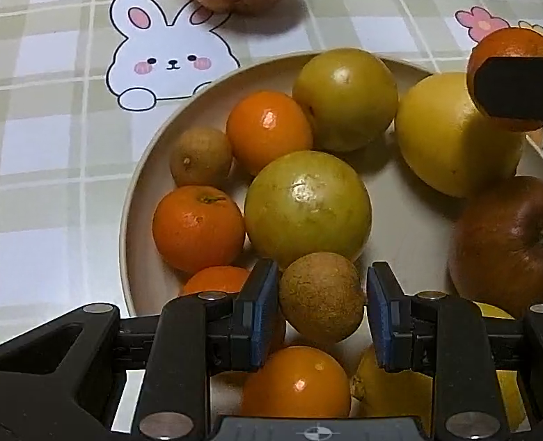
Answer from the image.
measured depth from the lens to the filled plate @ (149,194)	20 cm
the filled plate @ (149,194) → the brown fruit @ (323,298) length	9 cm
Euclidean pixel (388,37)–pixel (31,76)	21 cm
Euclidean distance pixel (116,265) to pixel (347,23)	19 cm
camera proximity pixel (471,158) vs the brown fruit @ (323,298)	The brown fruit @ (323,298)
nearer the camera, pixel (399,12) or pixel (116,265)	Pixel (116,265)
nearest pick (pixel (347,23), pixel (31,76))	Pixel (31,76)
